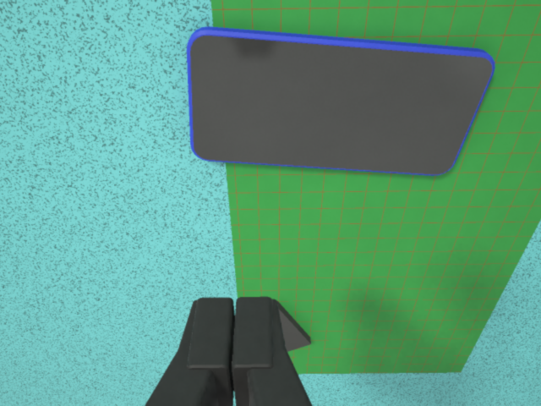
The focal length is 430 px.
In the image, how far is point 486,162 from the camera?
0.834 feet

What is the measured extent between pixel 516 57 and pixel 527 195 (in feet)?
0.317

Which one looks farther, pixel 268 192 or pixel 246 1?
pixel 268 192

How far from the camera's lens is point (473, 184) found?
0.265m

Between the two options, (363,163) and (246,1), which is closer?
(246,1)

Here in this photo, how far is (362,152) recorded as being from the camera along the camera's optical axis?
0.239m

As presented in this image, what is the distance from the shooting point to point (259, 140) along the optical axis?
23.4 cm

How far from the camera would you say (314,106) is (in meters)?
0.221

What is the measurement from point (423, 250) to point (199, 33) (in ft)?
0.681

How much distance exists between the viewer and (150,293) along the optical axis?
1.077 feet

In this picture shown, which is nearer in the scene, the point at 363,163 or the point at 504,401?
the point at 363,163

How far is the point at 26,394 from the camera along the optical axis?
427mm

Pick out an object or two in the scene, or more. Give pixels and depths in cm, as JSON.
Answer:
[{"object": "phone", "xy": [331, 101], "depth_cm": 21.9}]

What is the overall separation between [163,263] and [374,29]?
20.7 centimetres

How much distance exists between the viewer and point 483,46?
0.692 feet

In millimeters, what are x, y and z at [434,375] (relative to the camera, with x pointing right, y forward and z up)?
(156, 409, -165)

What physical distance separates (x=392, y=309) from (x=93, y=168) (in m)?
0.246

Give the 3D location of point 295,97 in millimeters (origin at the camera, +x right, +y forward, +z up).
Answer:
(13, 218, 54)
